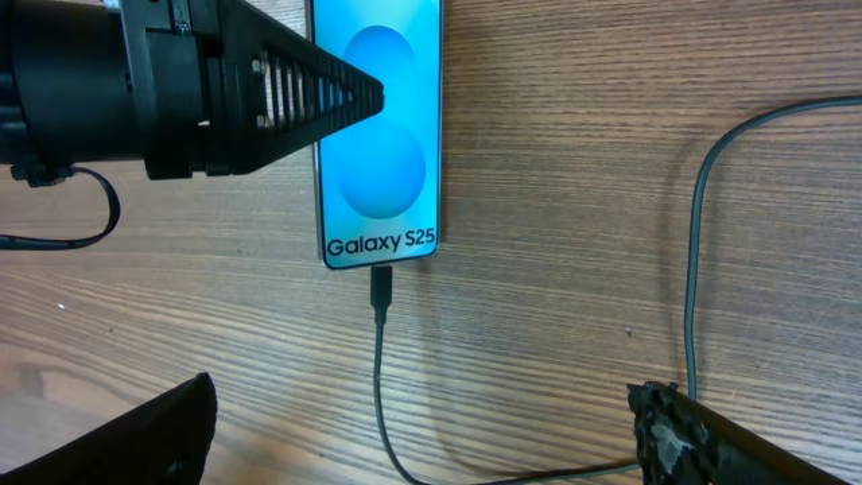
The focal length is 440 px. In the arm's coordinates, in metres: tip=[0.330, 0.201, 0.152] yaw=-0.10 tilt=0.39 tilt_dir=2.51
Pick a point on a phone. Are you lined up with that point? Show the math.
Phone: at (379, 163)
Where the gripper would land: (525, 240)
Offset right in the picture ~ -0.072 m
Offset up in the picture ~ 0.042 m
Picture right, in the arm's axes = (cos(yaw), sin(yaw)) = (cos(-0.10), sin(-0.10)) = (0.995, -0.100)
Picture up, in the arm's axes = (-sin(yaw), cos(yaw)) = (0.100, 0.995)
Move = offset right * picture right + offset up * picture up = -0.072 * (0.995, -0.100) + 0.042 * (0.100, 0.995) = (-0.067, 0.049) m
Goal = tip + move = (0.330, 0.201) + (-0.067, 0.049) = (0.263, 0.250) m
Distance to move = sqrt((-0.067)**2 + 0.049**2) = 0.083 m
Lined up (within 0.02 m)? 0.083 >= 0.02, so no
